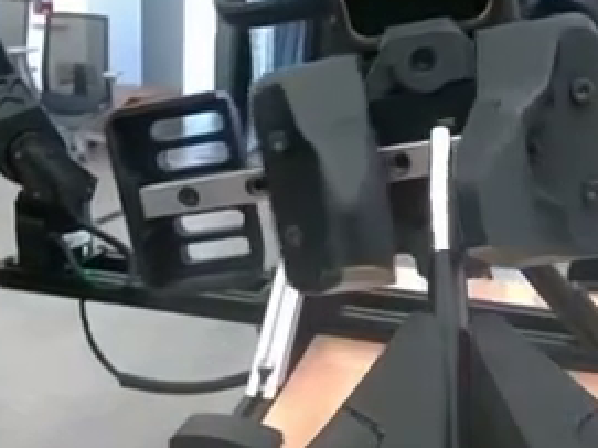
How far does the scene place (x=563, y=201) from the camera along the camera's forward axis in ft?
0.54

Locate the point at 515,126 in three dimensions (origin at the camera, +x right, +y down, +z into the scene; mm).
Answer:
(47, -21, 151)

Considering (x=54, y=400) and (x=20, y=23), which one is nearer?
(x=54, y=400)

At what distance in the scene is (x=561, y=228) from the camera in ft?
0.54

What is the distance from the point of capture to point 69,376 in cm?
213.4

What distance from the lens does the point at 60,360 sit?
2240 mm

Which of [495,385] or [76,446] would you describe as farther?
[76,446]

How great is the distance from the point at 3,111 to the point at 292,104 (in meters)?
0.46

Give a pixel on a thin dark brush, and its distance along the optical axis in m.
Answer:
(446, 270), 0.112 m

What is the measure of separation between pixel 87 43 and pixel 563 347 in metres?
4.54

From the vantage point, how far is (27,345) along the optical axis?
2.33m

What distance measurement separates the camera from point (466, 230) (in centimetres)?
12.4

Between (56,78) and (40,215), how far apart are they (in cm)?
431.6

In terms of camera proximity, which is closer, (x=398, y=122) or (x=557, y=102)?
(x=557, y=102)

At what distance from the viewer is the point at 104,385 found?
209.5 centimetres

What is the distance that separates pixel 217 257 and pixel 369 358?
0.34 metres

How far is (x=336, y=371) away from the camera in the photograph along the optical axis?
1.691 feet

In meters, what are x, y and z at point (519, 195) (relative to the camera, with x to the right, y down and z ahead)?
(0.047, -0.006, 0.148)
